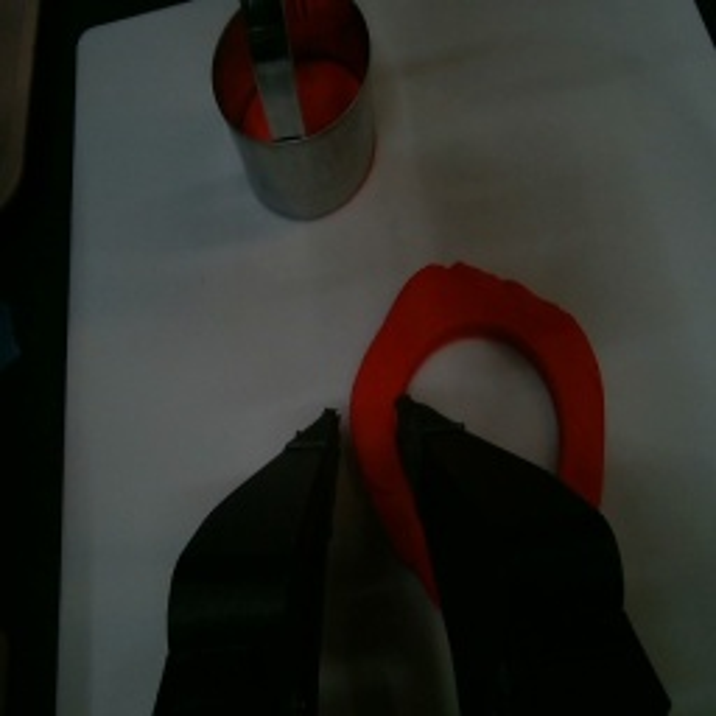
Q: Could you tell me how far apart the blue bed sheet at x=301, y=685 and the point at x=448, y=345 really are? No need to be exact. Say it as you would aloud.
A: not in this picture
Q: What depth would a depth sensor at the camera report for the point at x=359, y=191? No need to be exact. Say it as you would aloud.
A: seventeen centimetres
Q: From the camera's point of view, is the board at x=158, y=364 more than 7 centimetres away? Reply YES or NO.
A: YES
